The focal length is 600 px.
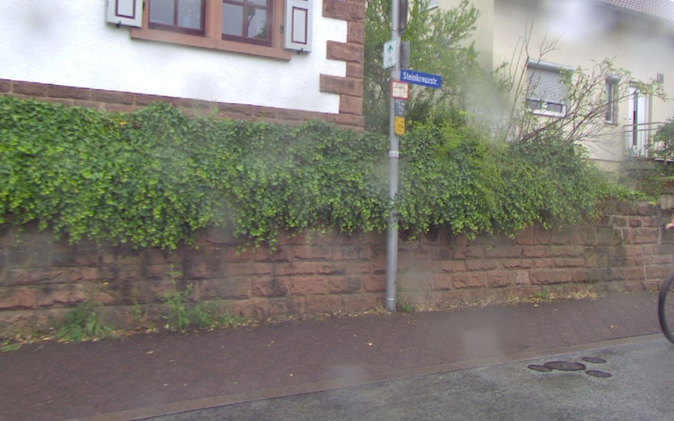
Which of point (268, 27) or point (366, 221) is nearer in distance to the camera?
point (366, 221)

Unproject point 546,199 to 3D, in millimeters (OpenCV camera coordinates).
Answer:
(2911, -158, 8708)

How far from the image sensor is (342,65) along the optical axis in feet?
30.5

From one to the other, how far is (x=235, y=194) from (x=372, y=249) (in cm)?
186

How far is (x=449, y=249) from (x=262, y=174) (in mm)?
2793

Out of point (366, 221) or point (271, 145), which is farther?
point (366, 221)

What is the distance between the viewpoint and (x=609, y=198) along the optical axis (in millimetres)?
9750

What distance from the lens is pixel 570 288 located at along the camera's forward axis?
8272 millimetres

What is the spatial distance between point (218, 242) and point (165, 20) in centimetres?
335

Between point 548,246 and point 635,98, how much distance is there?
468 inches

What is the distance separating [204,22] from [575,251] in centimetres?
623

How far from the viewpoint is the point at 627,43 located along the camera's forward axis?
18.1 metres

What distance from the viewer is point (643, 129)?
1875cm

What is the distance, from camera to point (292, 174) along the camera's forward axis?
6624mm

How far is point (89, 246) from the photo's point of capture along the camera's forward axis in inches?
216

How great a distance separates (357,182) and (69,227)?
10.3 ft

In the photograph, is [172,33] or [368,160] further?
[172,33]

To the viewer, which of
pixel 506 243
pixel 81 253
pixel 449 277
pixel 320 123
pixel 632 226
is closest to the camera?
pixel 81 253

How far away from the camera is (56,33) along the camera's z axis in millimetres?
7161

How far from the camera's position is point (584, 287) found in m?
8.56

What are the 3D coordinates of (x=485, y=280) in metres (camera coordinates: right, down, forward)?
(1.92, 0.87, 8.14)

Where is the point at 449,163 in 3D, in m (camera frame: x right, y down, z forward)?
(1.41, -0.57, 7.78)

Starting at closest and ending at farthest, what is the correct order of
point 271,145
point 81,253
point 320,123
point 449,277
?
point 81,253 < point 271,145 < point 320,123 < point 449,277
